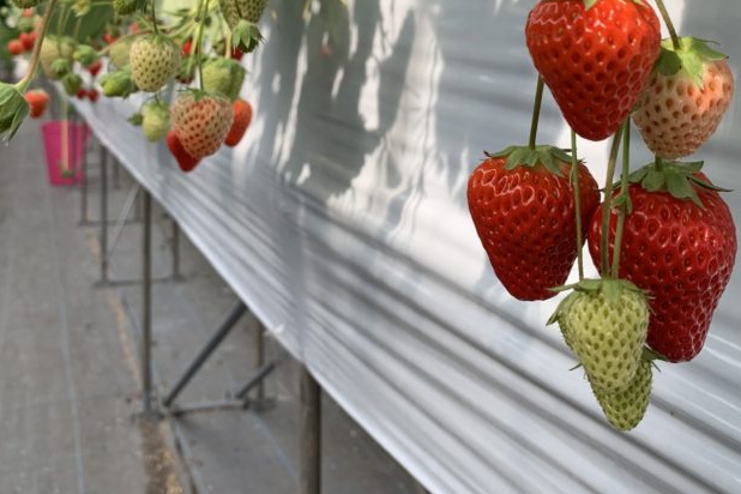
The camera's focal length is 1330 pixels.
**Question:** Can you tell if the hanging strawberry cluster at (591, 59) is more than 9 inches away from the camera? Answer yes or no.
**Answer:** yes

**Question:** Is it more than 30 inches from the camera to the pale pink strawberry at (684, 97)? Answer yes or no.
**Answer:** no

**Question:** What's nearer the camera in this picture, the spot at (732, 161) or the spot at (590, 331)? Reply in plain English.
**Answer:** The nearer to the camera, of the spot at (732, 161) and the spot at (590, 331), is the spot at (590, 331).

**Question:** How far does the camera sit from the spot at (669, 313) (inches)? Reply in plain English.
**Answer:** The spot at (669, 313) is at a depth of 14.6 inches.

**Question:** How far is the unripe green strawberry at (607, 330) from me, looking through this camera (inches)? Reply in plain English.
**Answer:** The distance from the camera to the unripe green strawberry at (607, 330) comes out to 13.2 inches.

